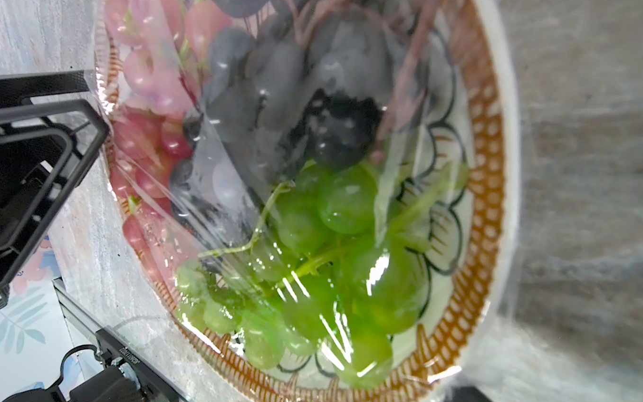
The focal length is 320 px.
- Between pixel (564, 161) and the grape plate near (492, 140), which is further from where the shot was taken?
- pixel (564, 161)
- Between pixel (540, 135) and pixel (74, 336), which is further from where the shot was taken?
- pixel (74, 336)
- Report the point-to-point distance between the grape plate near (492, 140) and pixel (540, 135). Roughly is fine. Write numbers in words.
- four centimetres
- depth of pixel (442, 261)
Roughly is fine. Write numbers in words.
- nine centimetres
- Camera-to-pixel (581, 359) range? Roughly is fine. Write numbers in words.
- eleven centimetres
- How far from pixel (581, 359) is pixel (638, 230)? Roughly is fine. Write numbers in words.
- four centimetres
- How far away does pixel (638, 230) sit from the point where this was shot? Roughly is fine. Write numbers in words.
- nine centimetres
